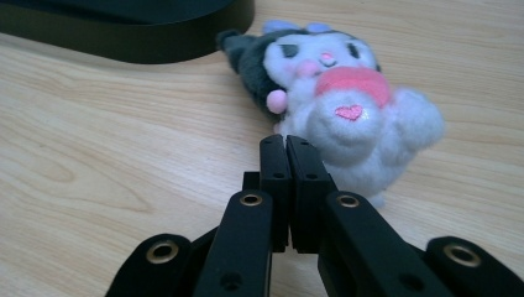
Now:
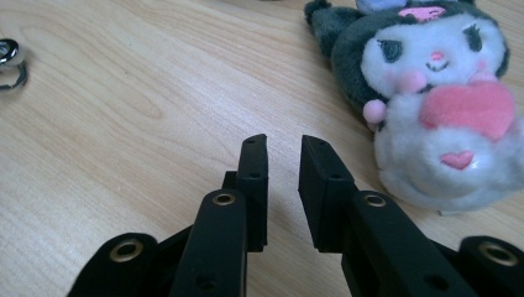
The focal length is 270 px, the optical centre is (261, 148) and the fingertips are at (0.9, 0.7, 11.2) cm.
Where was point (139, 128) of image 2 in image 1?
[48, 194]
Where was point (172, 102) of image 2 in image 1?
[84, 163]
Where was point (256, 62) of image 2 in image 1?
[167, 113]
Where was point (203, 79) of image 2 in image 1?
[116, 138]
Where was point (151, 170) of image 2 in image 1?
[57, 232]
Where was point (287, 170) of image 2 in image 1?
[199, 204]
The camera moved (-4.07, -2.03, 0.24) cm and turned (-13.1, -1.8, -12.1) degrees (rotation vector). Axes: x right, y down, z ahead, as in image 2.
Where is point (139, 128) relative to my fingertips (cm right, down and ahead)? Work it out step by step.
In image 1: (48, 194)
Lens distortion: small
With the camera's turn undone = (48, 194) rotated by (13.1, 1.8, 12.1) degrees = (62, 88)
Shift in x = 62 - 139 = -77 px
Pixels from centre = 62 - 261 = -199 px
Depth = (focal length · move right - pixels from centre · move ahead) / shift = (270 · (-4.07) - (-199) · 0.24) / (-77) = (-1098.9 - (-47.76)) / (-77) = -1051.14 / (-77) = 13.7 cm
Right of the camera = (x - centre x) · depth / focal length = (139 - 261) · 13.7 / 270 = -6.2 cm
Down from the camera = (y - centre y) · depth / focal length = (128 - 148) · 13.7 / 270 = -1.0 cm
From the fingertips = (right, down, depth) - fingertips = (-6.2, -1.0, 13.7) - (0.9, 0.7, 11.2) = (-7.1, -1.7, 2.5) cm
Would closing now pinch that exact spot? no
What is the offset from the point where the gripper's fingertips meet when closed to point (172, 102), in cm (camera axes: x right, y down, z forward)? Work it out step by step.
In image 1: (84, 163)
Lens distortion: small
With the camera's turn undone = (84, 163) rotated by (13.1, 1.8, 12.1) degrees = (98, 64)
Shift in x = 98 - 172 = -74 px
Pixels from centre = 98 - 261 = -163 px
Depth = (focal length · move right - pixels from centre · move ahead) / shift = (270 · (-4.07) - (-163) · 0.24) / (-74) = (-1098.9 - (-39.12)) / (-74) = -1059.78 / (-74) = 14.3 cm
Right of the camera = (x - centre x) · depth / focal length = (172 - 261) · 14.3 / 270 = -4.7 cm
Down from the camera = (y - centre y) · depth / focal length = (102 - 148) · 14.3 / 270 = -2.4 cm
From the fingertips = (right, down, depth) - fingertips = (-4.7, -2.4, 14.3) - (0.9, 0.7, 11.2) = (-5.6, -3.1, 3.1) cm
Would closing now pinch that exact spot? no
